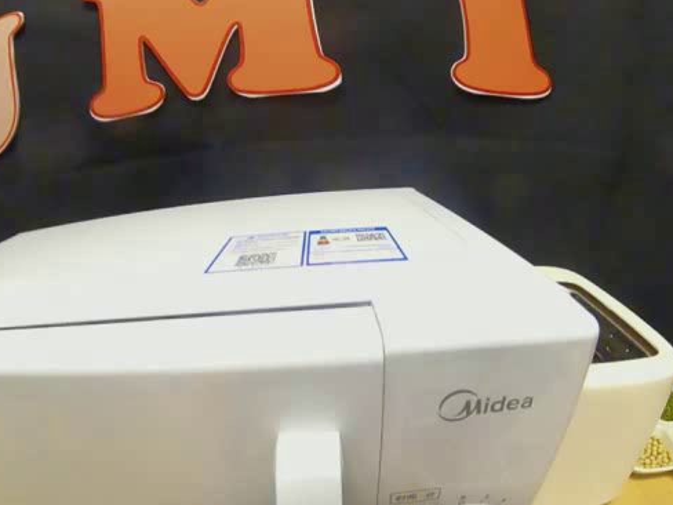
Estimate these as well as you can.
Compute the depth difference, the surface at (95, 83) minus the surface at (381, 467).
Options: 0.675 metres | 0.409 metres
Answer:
0.409 metres
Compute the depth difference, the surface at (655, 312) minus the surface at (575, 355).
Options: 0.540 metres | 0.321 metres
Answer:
0.540 metres
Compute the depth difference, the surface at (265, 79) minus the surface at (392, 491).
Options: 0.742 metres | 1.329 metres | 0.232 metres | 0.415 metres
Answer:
0.415 metres
